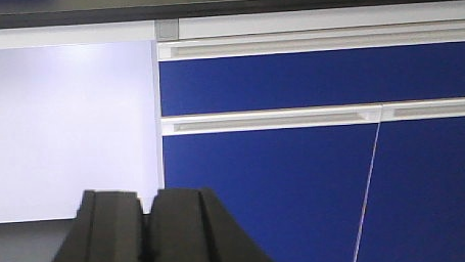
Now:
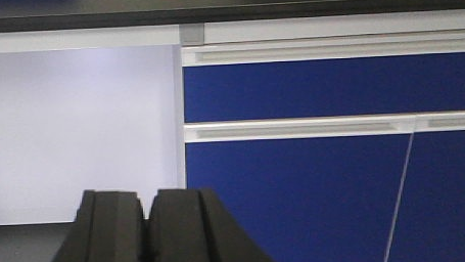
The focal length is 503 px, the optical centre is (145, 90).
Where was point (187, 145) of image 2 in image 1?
[164, 138]
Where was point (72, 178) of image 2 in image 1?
[54, 176]
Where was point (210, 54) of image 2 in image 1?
[184, 49]
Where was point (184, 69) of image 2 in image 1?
[160, 63]
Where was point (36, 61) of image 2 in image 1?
[17, 60]
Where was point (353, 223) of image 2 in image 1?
[326, 211]
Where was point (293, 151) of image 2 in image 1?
[268, 143]
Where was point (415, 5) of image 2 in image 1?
out of view
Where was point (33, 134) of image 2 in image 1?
[15, 133]
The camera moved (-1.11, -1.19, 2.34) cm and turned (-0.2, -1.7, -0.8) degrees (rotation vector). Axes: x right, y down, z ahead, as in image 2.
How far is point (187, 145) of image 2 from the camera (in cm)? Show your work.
In image 1: (164, 138)
Lens distortion: small
With the camera's turn undone = (164, 138) rotated by (0.2, 1.7, 0.8) degrees = (178, 137)
Shift in x = 178 − 187 = -9 px, too small to triangulate
Depth ≈ 88.8 cm
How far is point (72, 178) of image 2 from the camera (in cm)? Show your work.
In image 1: (54, 176)
Lens distortion: small
With the camera's turn undone = (54, 176) rotated by (0.2, 1.7, 0.8) degrees = (68, 173)
Shift in y = 173 − 178 = -5 px, too small to triangulate
Depth ≈ 135.7 cm
